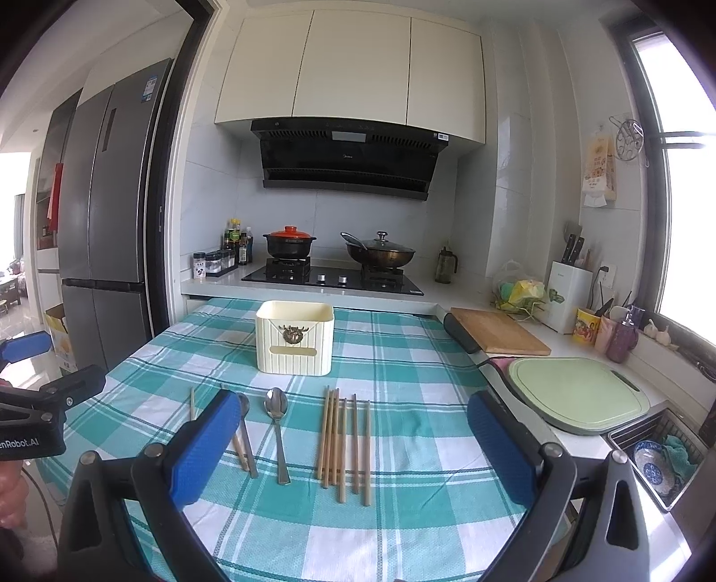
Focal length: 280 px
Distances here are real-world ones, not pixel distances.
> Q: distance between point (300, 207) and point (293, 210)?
0.04 m
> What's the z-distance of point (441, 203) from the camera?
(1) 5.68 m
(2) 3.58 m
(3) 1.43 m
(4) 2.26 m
(3)
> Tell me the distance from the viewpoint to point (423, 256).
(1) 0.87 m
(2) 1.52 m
(2)
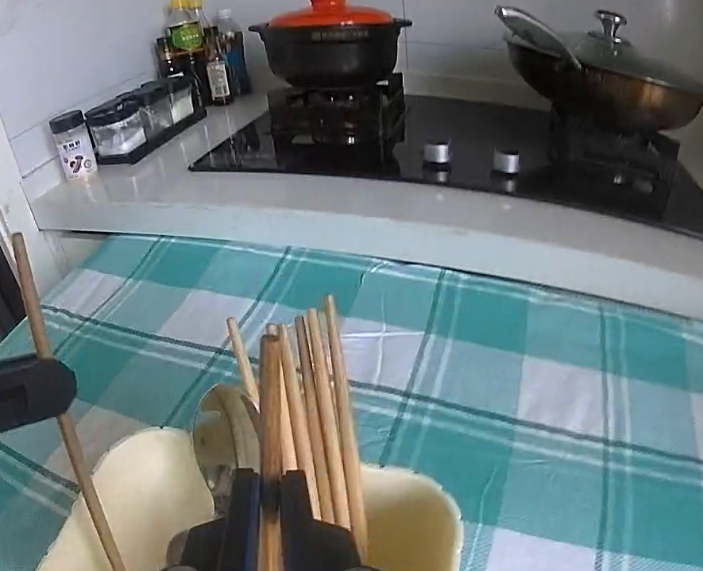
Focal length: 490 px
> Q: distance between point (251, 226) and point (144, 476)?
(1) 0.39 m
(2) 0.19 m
(1)
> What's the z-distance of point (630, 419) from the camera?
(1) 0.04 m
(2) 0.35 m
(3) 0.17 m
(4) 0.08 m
(2)
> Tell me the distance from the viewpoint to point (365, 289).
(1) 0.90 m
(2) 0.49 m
(2)
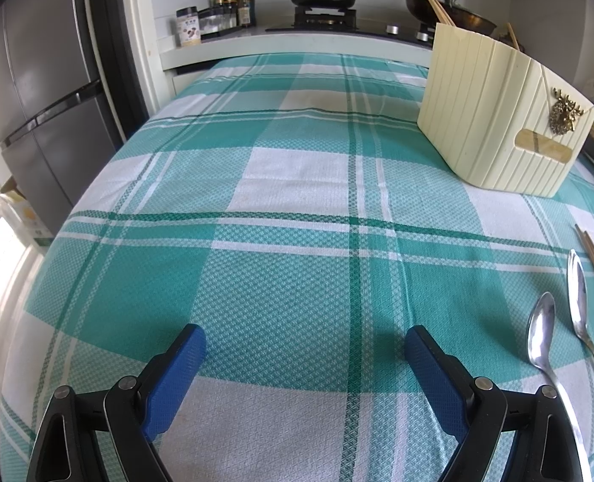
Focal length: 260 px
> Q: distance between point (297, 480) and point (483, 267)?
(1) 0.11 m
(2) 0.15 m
(2)
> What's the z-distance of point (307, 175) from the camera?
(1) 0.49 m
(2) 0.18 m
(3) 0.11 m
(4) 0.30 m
(2)
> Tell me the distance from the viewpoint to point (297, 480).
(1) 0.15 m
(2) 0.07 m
(2)
